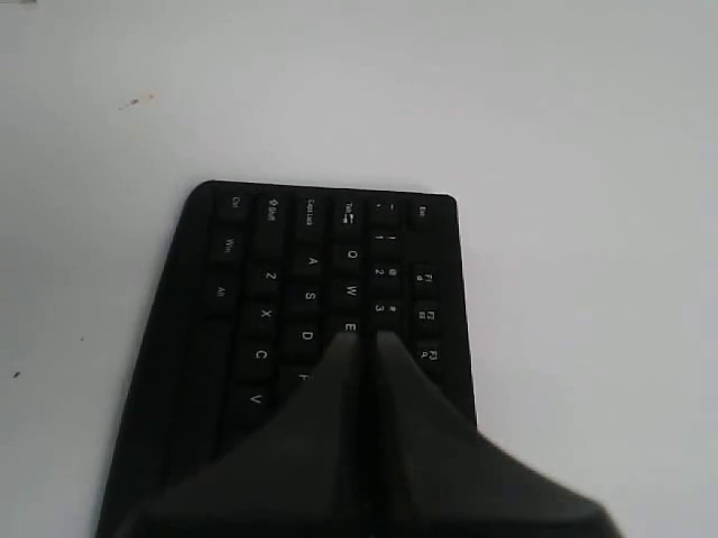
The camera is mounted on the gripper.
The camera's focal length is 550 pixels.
sideways alignment to the keyboard at pixel (275, 268): 3.9 cm left
forward reach from the jaw tips to the keyboard at pixel (275, 268): 14.1 cm
